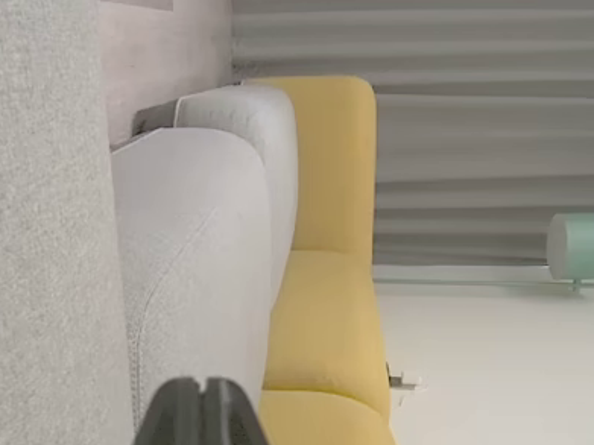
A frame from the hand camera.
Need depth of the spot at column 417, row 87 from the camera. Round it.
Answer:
Around 3.7 m.
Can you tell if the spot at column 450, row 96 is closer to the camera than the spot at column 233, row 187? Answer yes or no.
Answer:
no
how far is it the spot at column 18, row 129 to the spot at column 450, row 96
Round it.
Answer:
They're about 3.6 m apart.
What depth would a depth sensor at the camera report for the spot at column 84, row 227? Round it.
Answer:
The spot at column 84, row 227 sits about 0.3 m away.
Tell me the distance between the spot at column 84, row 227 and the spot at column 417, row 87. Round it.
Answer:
About 3.5 m.
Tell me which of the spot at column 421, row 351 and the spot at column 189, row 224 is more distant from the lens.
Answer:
The spot at column 421, row 351 is further.
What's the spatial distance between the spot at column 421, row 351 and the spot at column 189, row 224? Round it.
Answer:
Around 2.1 m, point to point.
